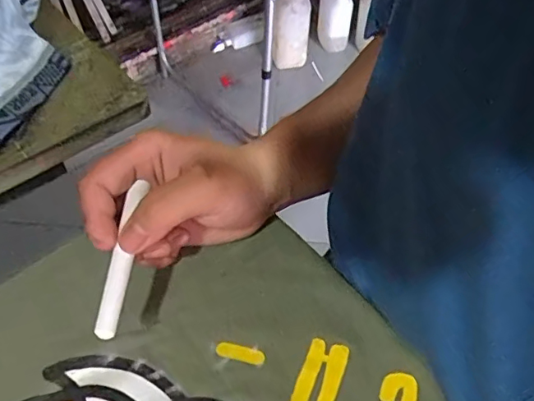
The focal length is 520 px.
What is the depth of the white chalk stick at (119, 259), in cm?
25.7
